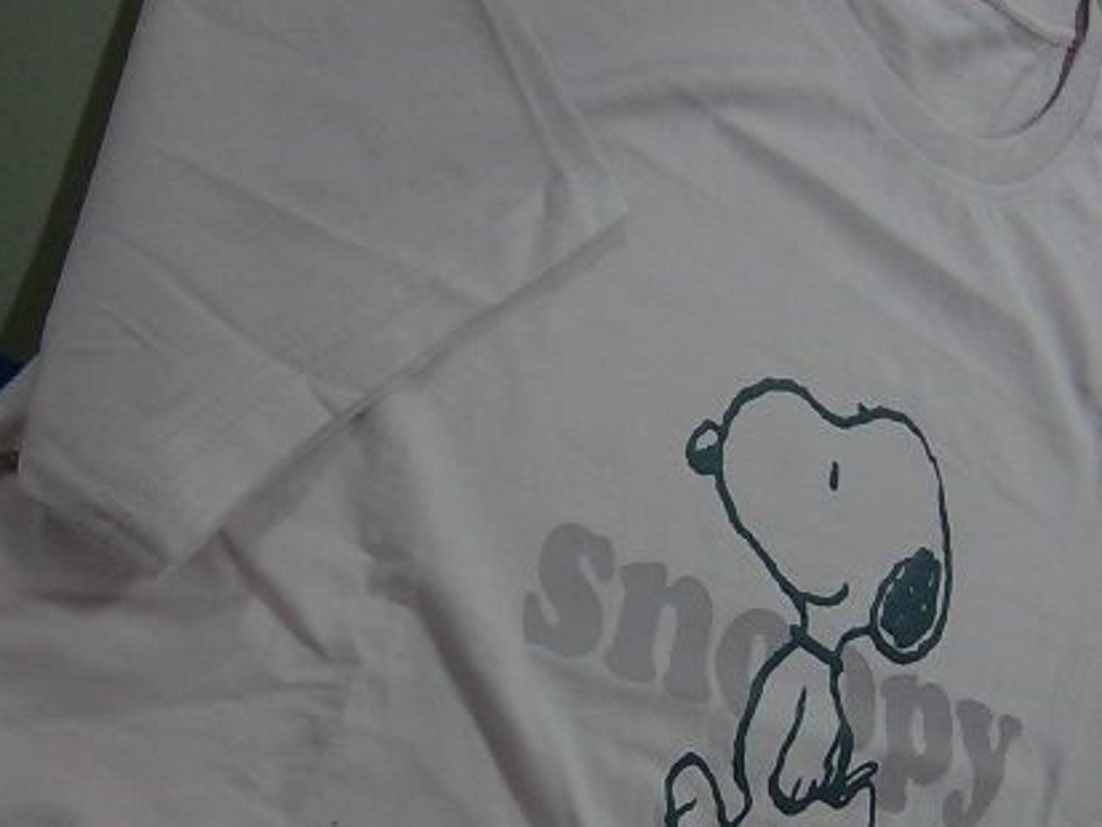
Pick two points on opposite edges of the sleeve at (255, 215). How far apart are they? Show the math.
Physical span ≈ 9.0 cm
Opposite edges: (132, 55), (386, 384)
Apparent span = √((386 - 132)² + (384 - 55)²) = 416 px
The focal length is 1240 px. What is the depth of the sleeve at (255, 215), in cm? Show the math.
Depth = focal length · physical span / apparent span = 1240 · 9.0 / 416 = 26.8 cm
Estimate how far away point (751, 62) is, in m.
0.37
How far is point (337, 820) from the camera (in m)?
0.29
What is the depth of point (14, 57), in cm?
25.6
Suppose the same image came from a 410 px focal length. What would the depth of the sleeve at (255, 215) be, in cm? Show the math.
Depth = focal length · physical span / apparent span = 410 · 9.0 / 416 = 8.9 cm
